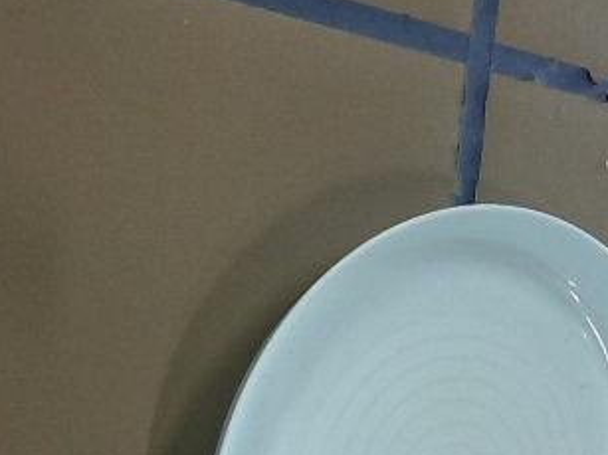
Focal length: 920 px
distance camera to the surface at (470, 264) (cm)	29.6
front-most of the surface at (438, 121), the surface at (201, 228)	surface at (201, 228)
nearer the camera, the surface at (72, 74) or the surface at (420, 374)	surface at (72, 74)
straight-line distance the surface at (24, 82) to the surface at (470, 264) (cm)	14.7
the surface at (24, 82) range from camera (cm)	23.7
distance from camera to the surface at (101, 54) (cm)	24.7
